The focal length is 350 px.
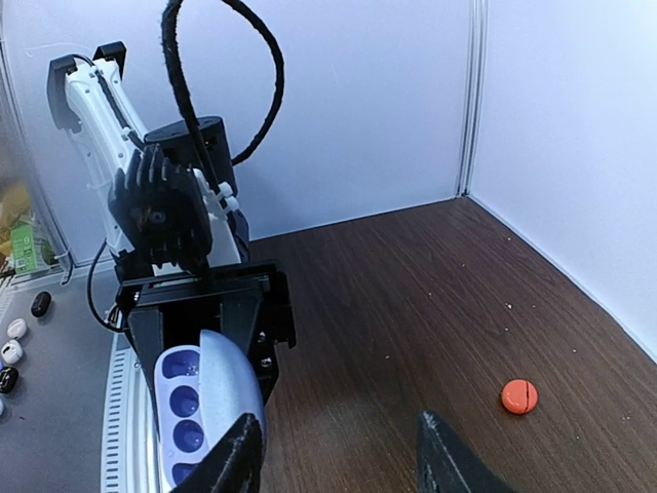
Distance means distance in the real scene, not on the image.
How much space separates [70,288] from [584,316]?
39.91 inches

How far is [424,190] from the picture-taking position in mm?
877

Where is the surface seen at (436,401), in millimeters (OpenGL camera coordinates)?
(134, -202, -407)

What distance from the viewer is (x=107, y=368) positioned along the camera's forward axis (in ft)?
1.453

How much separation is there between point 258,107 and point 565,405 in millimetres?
716

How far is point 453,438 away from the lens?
7.4 cm

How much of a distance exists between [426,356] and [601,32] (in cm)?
62.6

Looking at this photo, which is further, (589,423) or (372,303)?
(372,303)

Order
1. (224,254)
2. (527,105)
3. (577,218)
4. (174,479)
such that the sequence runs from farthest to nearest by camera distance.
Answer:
(527,105) > (577,218) > (224,254) > (174,479)

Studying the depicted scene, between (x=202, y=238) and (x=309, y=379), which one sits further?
(x=309, y=379)

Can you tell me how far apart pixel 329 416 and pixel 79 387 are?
1.268 ft

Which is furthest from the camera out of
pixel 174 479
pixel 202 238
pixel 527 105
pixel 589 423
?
pixel 527 105

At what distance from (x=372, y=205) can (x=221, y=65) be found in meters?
0.475

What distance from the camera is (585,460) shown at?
0.298 m

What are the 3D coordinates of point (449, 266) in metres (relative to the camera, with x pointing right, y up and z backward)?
(0.217, -0.041, -0.630)

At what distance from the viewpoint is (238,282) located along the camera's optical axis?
0.180 m

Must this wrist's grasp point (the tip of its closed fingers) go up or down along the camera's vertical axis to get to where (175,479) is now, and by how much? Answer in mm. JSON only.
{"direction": "down", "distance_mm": 32}

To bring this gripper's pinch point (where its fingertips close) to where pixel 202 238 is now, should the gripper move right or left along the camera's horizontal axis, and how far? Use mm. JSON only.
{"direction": "left", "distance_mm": 59}

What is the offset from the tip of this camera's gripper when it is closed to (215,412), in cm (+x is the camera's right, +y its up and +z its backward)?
(-4.0, 0.0, -0.9)

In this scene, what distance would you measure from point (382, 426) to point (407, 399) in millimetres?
52

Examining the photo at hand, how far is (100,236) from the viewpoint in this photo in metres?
0.650

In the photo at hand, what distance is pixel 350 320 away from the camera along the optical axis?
53.1 centimetres

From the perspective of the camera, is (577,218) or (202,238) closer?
(202,238)

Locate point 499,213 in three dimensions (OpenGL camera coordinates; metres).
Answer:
(0.405, 0.077, -0.784)

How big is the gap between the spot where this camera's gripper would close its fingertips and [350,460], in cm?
32.1

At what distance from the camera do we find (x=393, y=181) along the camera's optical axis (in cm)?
82.8

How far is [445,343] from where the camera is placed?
1.584 ft
